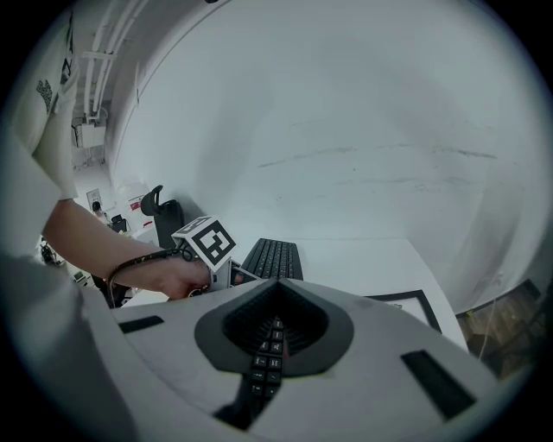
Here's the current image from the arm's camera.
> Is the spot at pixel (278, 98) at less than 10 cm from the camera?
no
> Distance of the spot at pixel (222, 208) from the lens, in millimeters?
625 mm, roughly.
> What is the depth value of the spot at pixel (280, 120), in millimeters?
That's 381 mm.
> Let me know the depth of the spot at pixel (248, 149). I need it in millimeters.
Roughly 462 mm from the viewpoint.
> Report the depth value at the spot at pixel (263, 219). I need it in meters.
Somewhere near 0.559 m.
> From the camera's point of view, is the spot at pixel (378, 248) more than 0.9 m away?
no
